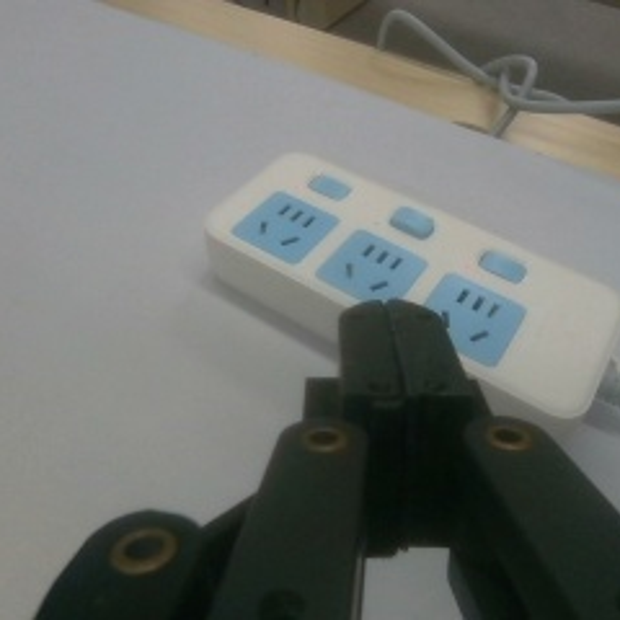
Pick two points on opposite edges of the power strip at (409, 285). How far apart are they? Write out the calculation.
Actual size ≈ 16.5 cm
Opposite edges: (219, 204), (604, 369)
Apparent size = √((604 - 219)² + (369 - 204)²) = 419 px
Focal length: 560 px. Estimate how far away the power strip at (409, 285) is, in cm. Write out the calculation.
Distance = focal length · actual size / apparent size = 560 · 16.5 / 419 = 22.1 cm
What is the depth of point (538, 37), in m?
1.794
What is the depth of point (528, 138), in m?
0.382
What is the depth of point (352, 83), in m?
0.417
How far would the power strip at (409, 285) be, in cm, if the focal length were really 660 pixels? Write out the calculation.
Distance = focal length · actual size / apparent size = 660 · 16.5 / 419 = 26.0 cm
